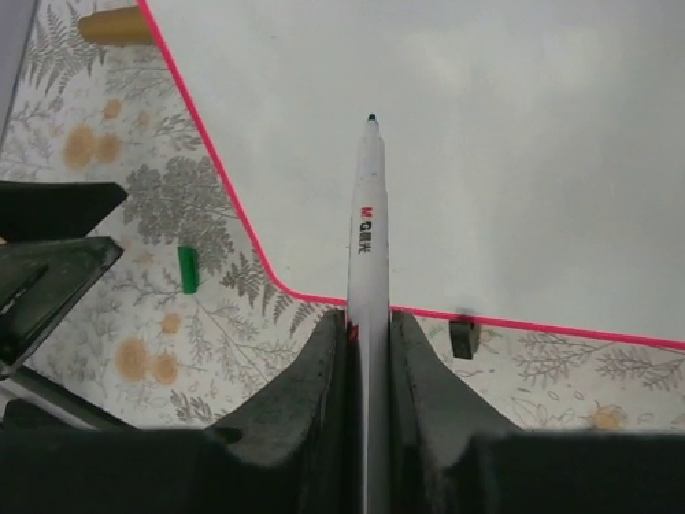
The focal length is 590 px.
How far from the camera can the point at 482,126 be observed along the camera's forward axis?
0.904ft

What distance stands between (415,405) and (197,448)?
5.6 cm

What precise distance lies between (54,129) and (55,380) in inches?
9.97

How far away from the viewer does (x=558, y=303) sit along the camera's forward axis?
0.338 m

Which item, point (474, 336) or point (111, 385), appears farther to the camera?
point (111, 385)

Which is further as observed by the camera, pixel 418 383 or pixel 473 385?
pixel 473 385

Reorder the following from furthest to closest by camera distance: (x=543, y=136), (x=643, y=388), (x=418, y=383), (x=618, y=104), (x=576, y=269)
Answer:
(x=643, y=388) > (x=576, y=269) > (x=543, y=136) > (x=618, y=104) > (x=418, y=383)

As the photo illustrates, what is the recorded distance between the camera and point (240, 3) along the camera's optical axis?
0.909 ft

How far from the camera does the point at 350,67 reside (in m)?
0.276

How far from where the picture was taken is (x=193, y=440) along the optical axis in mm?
36

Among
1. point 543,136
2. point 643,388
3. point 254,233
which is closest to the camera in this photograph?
point 543,136

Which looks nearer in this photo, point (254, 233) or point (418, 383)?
point (418, 383)

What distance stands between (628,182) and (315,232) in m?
0.191

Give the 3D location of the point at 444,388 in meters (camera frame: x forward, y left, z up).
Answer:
(0.094, -0.016, -0.021)

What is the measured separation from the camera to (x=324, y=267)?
0.406m

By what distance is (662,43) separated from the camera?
0.223 meters

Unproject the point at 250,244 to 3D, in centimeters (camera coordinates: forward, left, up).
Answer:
(49.2, 7.5, 1.0)

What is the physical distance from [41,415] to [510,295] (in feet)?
1.563

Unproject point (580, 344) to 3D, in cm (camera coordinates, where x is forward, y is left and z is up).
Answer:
(36.6, -15.0, -5.5)

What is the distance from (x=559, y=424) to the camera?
0.368 metres

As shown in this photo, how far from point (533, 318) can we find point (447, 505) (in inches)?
12.88

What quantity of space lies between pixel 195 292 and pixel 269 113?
0.236 m

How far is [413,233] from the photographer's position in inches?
13.64
